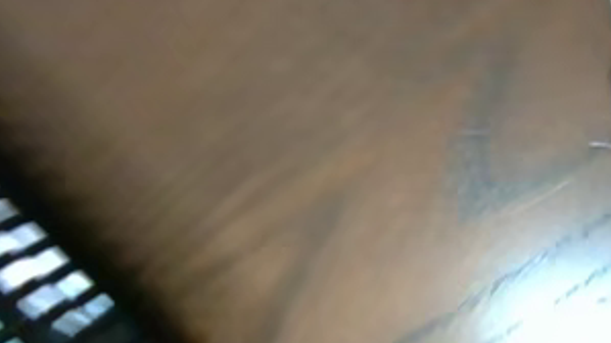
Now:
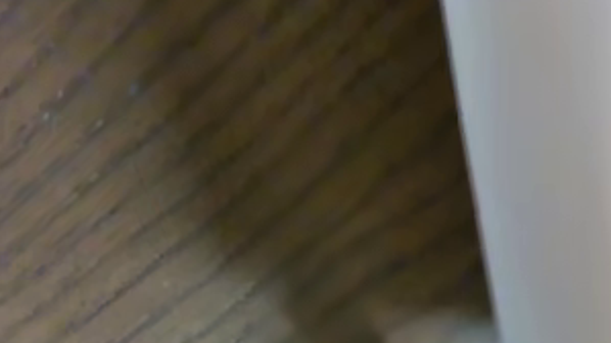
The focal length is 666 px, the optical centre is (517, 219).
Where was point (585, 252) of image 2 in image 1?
out of view
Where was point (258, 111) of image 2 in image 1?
out of view
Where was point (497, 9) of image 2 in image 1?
out of view
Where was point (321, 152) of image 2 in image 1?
out of view
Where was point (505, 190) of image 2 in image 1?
out of view
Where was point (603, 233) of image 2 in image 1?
out of view
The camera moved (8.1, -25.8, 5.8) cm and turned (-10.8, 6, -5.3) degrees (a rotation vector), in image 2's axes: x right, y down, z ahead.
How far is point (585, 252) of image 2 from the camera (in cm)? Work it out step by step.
Same point in image 1: out of view, so can't triangulate
Depth by eye ~ 7.7 cm
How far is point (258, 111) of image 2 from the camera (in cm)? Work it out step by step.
Same point in image 1: out of view, so can't triangulate
Depth by eye ~ 7.4 cm
